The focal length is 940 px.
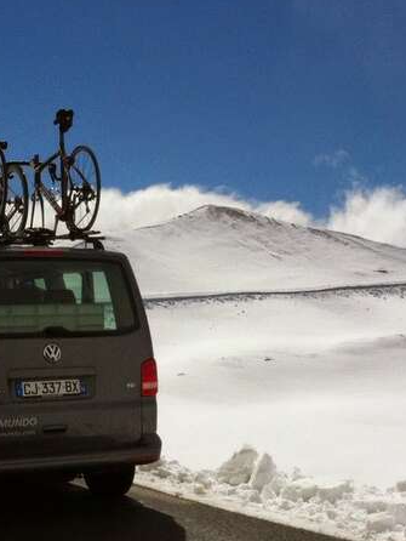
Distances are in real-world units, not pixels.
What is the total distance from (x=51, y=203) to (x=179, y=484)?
3792 millimetres

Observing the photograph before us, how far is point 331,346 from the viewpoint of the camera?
90.2 feet

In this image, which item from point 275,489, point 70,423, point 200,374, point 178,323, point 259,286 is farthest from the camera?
point 259,286

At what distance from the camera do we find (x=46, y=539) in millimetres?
6508

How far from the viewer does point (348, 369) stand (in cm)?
2452

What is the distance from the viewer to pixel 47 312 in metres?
6.89

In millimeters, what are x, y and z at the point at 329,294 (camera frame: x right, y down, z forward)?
(6377, 1203, 47036)

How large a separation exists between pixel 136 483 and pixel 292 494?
5.43ft

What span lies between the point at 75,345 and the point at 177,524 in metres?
1.53

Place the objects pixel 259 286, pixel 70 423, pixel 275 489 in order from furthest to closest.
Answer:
pixel 259 286 > pixel 275 489 > pixel 70 423

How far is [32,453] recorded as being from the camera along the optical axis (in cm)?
661

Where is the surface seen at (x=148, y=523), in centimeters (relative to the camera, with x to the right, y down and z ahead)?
(-40, 188, 698)

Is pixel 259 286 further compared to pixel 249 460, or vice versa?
pixel 259 286

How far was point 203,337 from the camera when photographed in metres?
35.7

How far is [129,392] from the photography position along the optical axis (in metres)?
7.01

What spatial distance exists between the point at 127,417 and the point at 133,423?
7 centimetres

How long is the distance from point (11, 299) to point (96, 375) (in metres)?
0.82

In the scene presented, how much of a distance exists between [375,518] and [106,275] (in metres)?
2.70

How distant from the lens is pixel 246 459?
8752 millimetres

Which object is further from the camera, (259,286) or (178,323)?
(259,286)

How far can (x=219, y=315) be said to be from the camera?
133ft

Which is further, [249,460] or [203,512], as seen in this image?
[249,460]

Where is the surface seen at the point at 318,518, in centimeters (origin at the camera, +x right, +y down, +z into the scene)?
(88, 189, 705)
